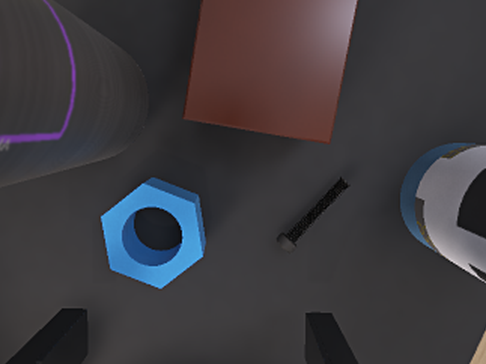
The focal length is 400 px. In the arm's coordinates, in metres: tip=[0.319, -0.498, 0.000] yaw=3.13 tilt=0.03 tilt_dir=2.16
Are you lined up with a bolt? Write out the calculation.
Bolt: pixel (310, 217)
Where the gripper would land: (201, 298)
Error right in the image ≈ 0.048 m
Error up in the image ≈ 0.041 m
Image right, in the arm's axes = (cos(yaw), sin(yaw)) = (cos(3.13), sin(3.13)) = (-1.000, 0.012)
Image up, in the arm's axes = (-sin(yaw), cos(yaw)) = (-0.012, -1.000)
Move = error right · image right + error up · image up = 0.048 · (-1.000, 0.012) + 0.041 · (-0.012, -1.000) = (-0.048, -0.040) m
Goal = tip + move = (0.319, -0.498) + (-0.048, -0.040) = (0.271, -0.538) m
Distance to move = √((-0.048)² + (-0.040)²) = 0.062 m
Lined up (within 0.02 m)? 0.062 ≥ 0.02, so no
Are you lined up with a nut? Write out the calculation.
Nut: pixel (141, 256)
Where the gripper would land: (201, 298)
Error right in the image ≈ -0.025 m
Error up in the image ≈ 0.024 m
Image right, in the arm's axes = (cos(yaw), sin(yaw)) = (cos(3.13), sin(3.13)) = (-1.000, 0.012)
Image up, in the arm's axes = (-sin(yaw), cos(yaw)) = (-0.012, -1.000)
Move = error right · image right + error up · image up = -0.025 · (-1.000, 0.012) + 0.024 · (-0.012, -1.000) = (0.025, -0.024) m
Goal = tip + move = (0.319, -0.498) + (0.025, -0.024) = (0.344, -0.522) m
Distance to move = √(0.025² + (-0.024)²) = 0.035 m
Lined up (within 0.02 m)? 0.035 ≥ 0.02, so no
